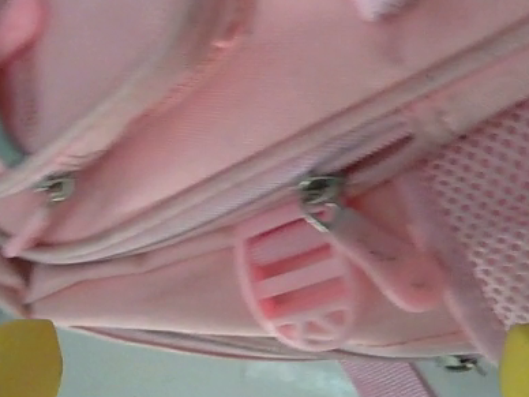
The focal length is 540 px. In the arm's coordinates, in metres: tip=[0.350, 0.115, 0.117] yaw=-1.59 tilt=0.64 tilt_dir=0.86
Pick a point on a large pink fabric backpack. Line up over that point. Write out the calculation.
Large pink fabric backpack: at (195, 93)
Going straight down, the gripper lands at: (361, 287)
Gap right in the picture ~ -0.042 m
Gap up in the picture ~ 0.046 m
Picture right, in the arm's axes = (cos(yaw), sin(yaw)) = (cos(-1.59), sin(-1.59)) = (-0.019, -1.000)
Picture up, in the arm's axes = (-sin(yaw), cos(yaw)) = (1.000, -0.019)
Move = gap right * picture right + gap up * picture up = -0.042 * (-0.019, -1.000) + 0.046 * (1.000, -0.019) = (0.047, 0.041) m
New position = tip + move = (0.350, 0.115) + (0.047, 0.041) = (0.397, 0.156) m
Distance to move = sqrt(0.047**2 + 0.041**2) = 0.062 m
Lined up before the move (within 0.02 m)? 0.062 >= 0.02, so no
